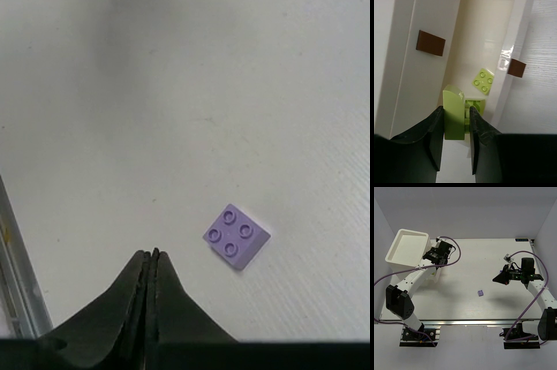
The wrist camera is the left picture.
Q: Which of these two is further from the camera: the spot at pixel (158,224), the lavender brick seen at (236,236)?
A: the spot at pixel (158,224)
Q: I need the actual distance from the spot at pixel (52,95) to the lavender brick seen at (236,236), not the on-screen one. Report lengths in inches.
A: 10.7in
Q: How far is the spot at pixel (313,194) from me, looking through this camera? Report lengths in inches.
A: 12.2in
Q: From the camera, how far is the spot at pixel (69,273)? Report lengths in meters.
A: 0.383m
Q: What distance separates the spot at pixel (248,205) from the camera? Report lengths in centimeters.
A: 32.9cm
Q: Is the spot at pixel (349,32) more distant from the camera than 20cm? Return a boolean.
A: true
